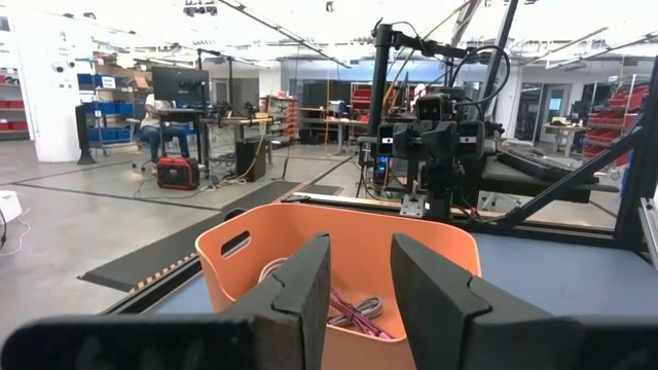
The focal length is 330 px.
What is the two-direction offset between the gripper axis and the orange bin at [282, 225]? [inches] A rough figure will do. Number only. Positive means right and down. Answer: [-3, 6]
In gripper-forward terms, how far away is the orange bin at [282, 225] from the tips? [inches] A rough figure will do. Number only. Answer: 13
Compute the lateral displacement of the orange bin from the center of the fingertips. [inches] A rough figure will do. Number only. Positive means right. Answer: -3
